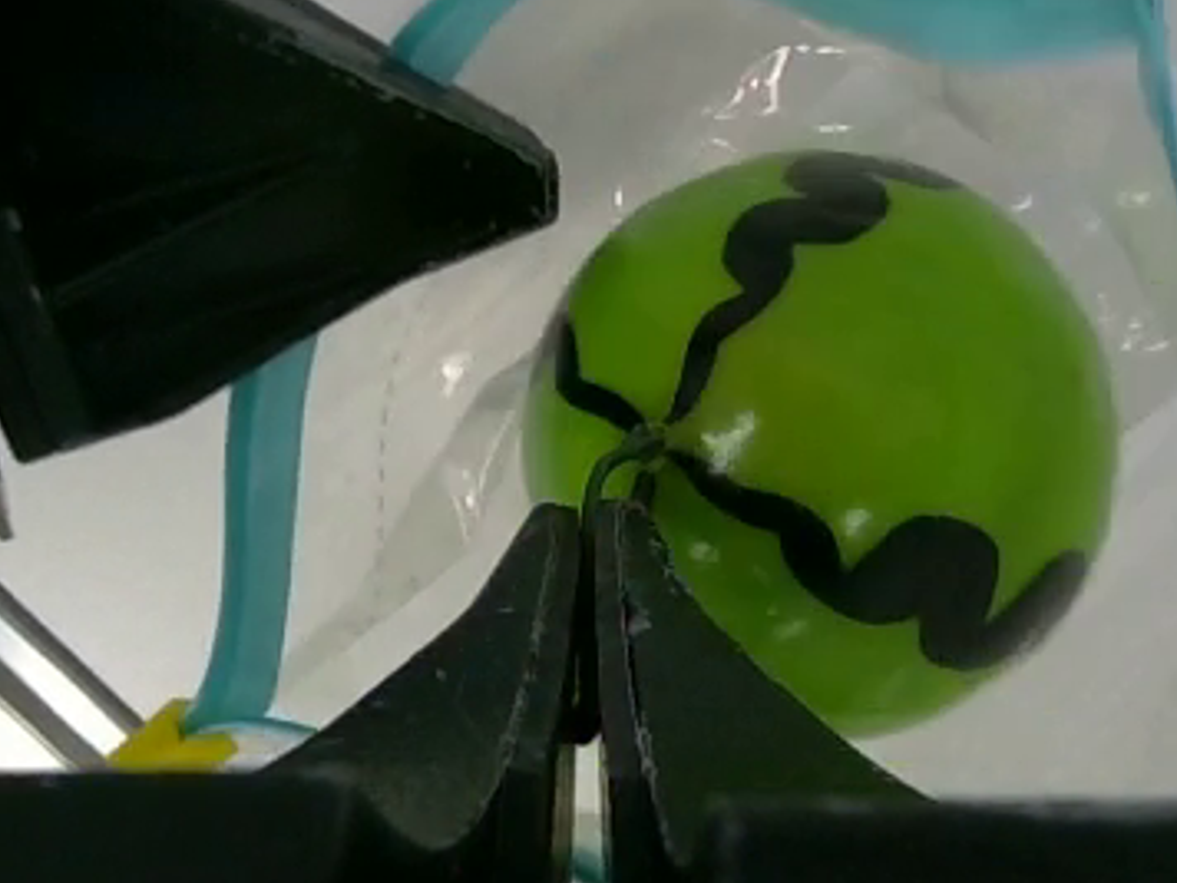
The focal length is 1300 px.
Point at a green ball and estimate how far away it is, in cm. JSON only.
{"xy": [861, 368], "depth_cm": 15.2}
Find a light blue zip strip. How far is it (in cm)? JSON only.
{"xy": [933, 14], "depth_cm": 27.2}
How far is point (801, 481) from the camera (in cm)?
15.0
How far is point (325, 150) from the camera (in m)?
0.170
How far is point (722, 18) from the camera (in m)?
0.277
